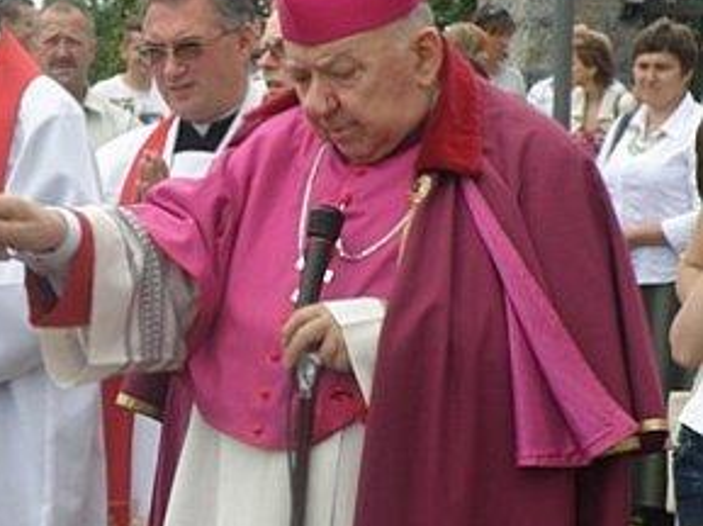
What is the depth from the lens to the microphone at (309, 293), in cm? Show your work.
Edges: (331, 205), (299, 396)
Actual size across the view ≈ 31.7 cm
Size in the image = √((331 − 299)² + (396 − 205)²) = 194 px
Focal length ≈ 4450 px
Distance = focal length × actual size / size in the image = 4450 × 31.7 / 194 = 727.1 cm
